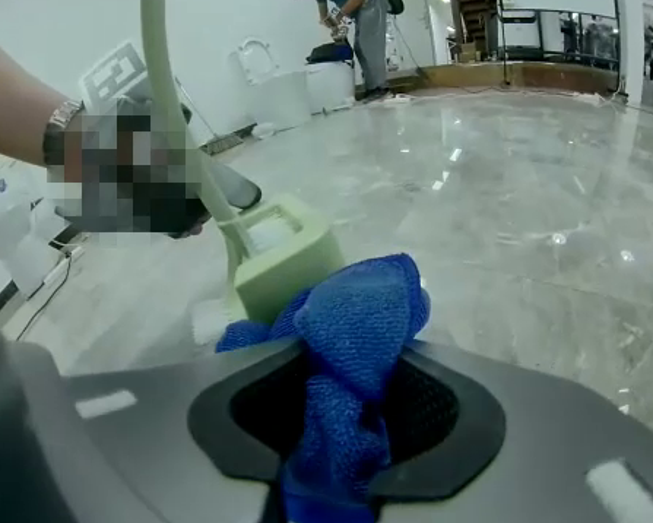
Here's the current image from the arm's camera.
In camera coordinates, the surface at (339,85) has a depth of 5.4 feet.
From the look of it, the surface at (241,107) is 5.8 feet from the camera.
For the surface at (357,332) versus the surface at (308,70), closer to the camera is the surface at (357,332).
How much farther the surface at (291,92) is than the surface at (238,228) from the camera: 3.7 feet.
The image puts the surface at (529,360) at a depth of 0.4 feet.
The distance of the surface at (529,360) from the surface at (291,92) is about 5.7 feet.
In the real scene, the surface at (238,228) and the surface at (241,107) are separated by 7.6 feet, point to point.
